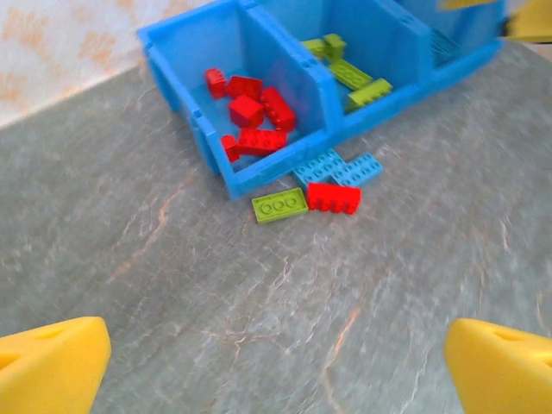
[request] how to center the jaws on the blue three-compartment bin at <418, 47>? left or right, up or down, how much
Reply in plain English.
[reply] The lateral and vertical move bringing the gripper in line with the blue three-compartment bin is 17.8 centimetres to the right and 7.0 centimetres up.
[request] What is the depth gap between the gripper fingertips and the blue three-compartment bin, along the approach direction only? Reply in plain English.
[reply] The approach depth from the fingertips to the blue three-compartment bin is about 40.5 centimetres.
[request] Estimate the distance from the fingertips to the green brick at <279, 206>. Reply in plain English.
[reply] Measured at the fingertips, my distance to the green brick at <279, 206> is 33.4 centimetres.
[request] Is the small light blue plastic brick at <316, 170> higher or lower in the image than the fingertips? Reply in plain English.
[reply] In the image, the small light blue plastic brick at <316, 170> appears higher than the fingertips.
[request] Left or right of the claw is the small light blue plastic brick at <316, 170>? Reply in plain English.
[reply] Relative to my fingers, the small light blue plastic brick at <316, 170> is on my right.
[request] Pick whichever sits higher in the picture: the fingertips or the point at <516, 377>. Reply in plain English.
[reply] The fingertips are higher in the picture.
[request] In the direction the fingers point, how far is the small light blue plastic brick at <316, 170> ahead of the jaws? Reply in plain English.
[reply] In the pointing direction, the distance still to close between the jaws and the small light blue plastic brick at <316, 170> is 34.1 centimetres.
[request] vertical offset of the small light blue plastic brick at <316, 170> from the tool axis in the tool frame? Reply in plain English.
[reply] The up/down offset of the small light blue plastic brick at <316, 170> from the tool axis, in gripper coordinates, is 7.3 centimetres down.
